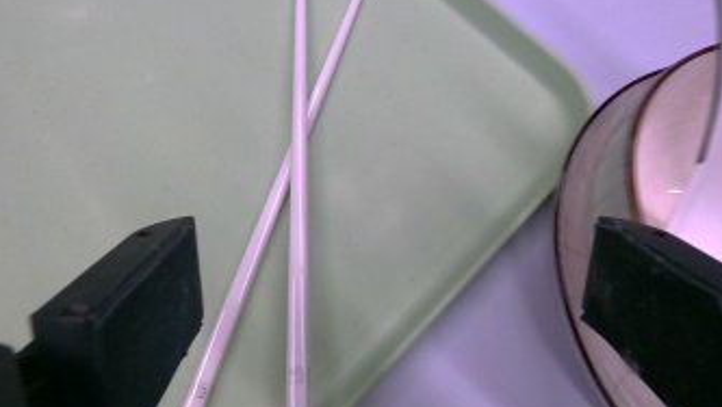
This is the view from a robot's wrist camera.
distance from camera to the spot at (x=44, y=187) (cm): 17.9
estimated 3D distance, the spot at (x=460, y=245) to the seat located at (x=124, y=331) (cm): not in this picture
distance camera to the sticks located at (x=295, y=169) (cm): 19.2
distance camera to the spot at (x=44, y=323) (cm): 5.8
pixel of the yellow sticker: not in this picture
